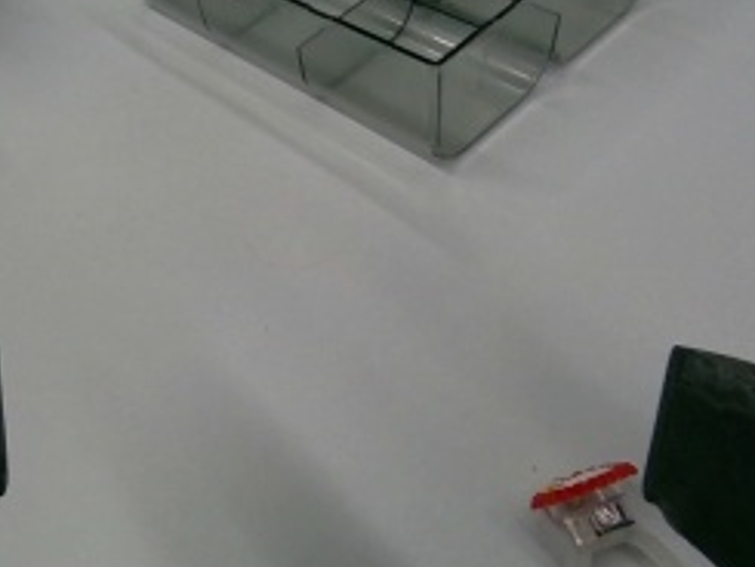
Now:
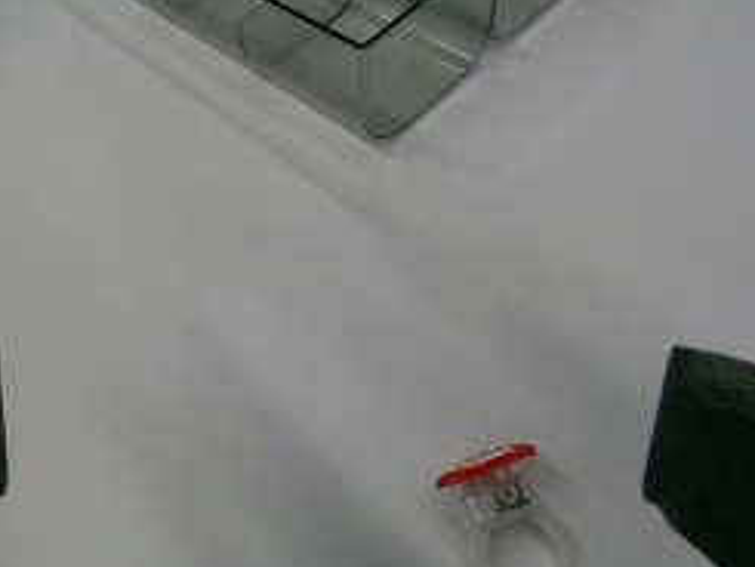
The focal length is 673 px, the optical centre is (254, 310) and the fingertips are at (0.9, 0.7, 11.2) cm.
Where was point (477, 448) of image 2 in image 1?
[568, 468]
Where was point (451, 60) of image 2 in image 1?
[512, 81]
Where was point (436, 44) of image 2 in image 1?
[497, 66]
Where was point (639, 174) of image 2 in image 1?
[711, 193]
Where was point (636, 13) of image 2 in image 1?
[694, 37]
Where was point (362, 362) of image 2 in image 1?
[438, 380]
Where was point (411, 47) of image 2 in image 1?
[475, 68]
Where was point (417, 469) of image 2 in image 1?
[506, 490]
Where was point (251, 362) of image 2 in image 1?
[320, 381]
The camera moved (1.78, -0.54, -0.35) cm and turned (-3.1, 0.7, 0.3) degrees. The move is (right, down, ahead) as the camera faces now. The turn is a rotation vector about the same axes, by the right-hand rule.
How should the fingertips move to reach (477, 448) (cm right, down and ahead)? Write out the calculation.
Match in image 1: (568, 468)
Lens distortion: small
Corrected for the turn = (568, 468) rotated by (3.1, -0.7, -0.3) degrees = (555, 428)
Disparity in x = 555 - 477 = 78 px
Pixels from centre = 555 - 254 = 301 px
Depth = (focal length * move right - pixels from centre * move ahead) / disparity = (673 * 1.78 - 301 * (-0.35)) / 78 = (1197.94 - (-105.35)) / 78 = 1303.29 / 78 = 16.7 cm
Right of the camera = (x - centre x) * depth / focal length = (477 - 254) * 16.7 / 673 = 5.5 cm
Down from the camera = (y - centre y) * depth / focal length = (448 - 310) * 16.7 / 673 = 3.4 cm
From the fingertips = (right, down, depth) - fingertips = (5.5, 3.4, 16.7) - (0.9, 0.7, 11.2) = (4.6, 2.7, 5.5) cm
Is that point where the fingertips would close? no
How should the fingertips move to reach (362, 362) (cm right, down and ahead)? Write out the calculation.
Match in image 1: (438, 380)
Lens distortion: small
Corrected for the turn = (438, 380) rotated by (3.1, -0.7, -0.3) degrees = (429, 342)
Disparity in x = 429 - 362 = 67 px
Pixels from centre = 429 - 254 = 175 px
Depth = (focal length * move right - pixels from centre * move ahead) / disparity = (673 * 1.78 - 175 * (-0.35)) / 67 = (1197.94 - (-61.25)) / 67 = 1259.19 / 67 = 18.8 cm
Right of the camera = (x - centre x) * depth / focal length = (362 - 254) * 18.8 / 673 = 3.0 cm
Down from the camera = (y - centre y) * depth / focal length = (362 - 310) * 18.8 / 673 = 1.5 cm
From the fingertips = (right, down, depth) - fingertips = (3.0, 1.5, 18.8) - (0.9, 0.7, 11.2) = (2.1, 0.8, 7.6) cm
Is that point where the fingertips would close? no
